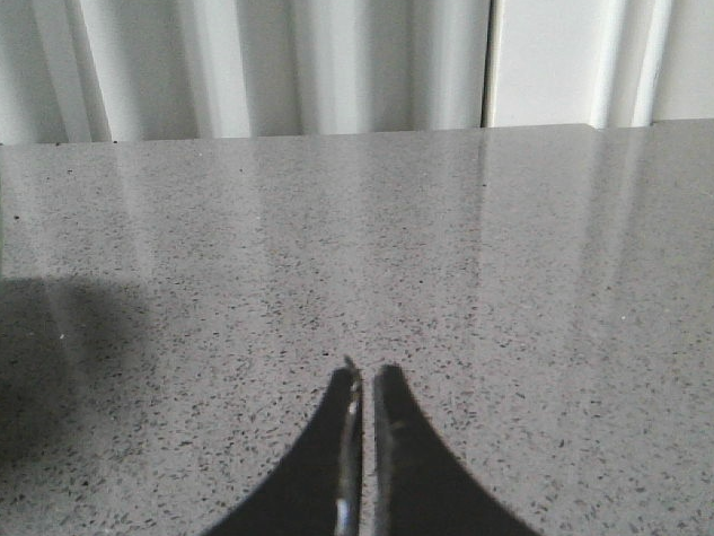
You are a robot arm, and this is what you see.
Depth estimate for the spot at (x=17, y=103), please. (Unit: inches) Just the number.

25.2

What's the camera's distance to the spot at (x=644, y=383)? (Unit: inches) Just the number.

9.4

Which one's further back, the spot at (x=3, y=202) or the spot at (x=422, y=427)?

spot at (x=3, y=202)

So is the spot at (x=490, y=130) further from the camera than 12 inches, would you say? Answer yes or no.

Yes.

